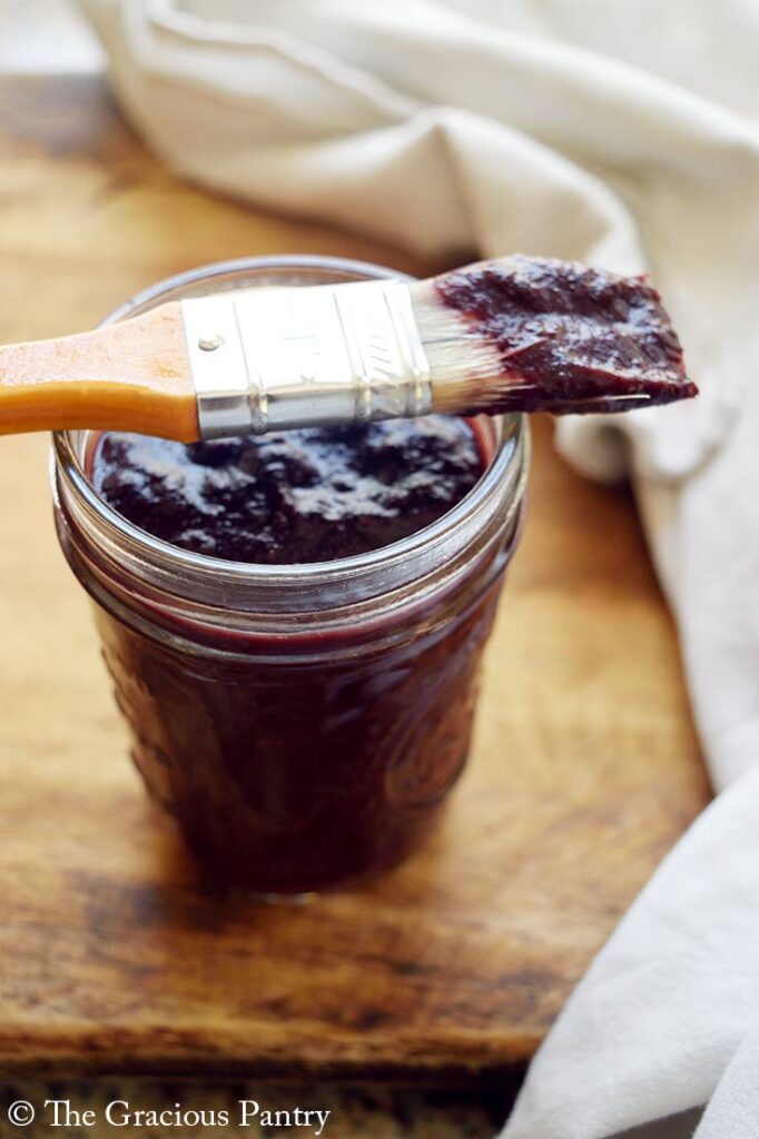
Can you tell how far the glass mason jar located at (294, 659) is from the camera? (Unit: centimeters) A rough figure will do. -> I'd say 29 cm.
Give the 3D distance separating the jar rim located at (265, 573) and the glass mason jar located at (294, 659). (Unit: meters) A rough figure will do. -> About 0.02 m.
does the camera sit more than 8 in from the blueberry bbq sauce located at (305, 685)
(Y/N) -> Y
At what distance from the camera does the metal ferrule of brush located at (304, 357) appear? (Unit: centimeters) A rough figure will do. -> I'd estimate 27 cm.
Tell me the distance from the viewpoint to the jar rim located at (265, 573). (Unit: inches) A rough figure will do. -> It's 11 in away.
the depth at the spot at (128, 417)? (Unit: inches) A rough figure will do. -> It's roughly 11 in from the lens.
